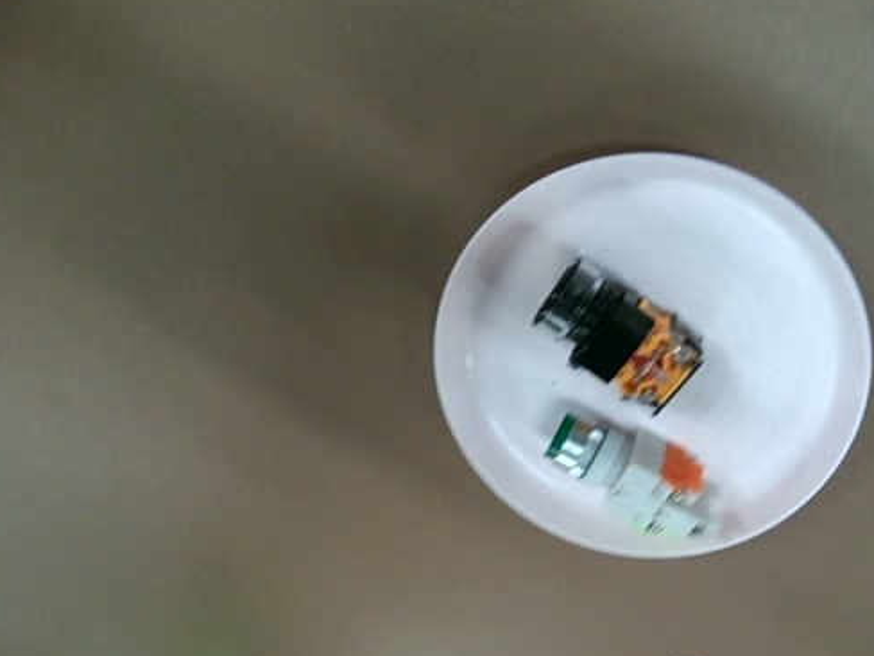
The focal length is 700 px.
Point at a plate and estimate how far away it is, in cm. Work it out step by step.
Position in the image: (701, 237)
Endpoints: (434, 354), (871, 354)
Apparent size = 871 - 434 = 437 px
True size ≈ 18.6 cm
Distance = focal length × true size / apparent size = 700 × 18.6 / 437 = 29.8 cm
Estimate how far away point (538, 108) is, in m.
0.279
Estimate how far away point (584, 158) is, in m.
0.284
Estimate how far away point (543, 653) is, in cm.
40.8
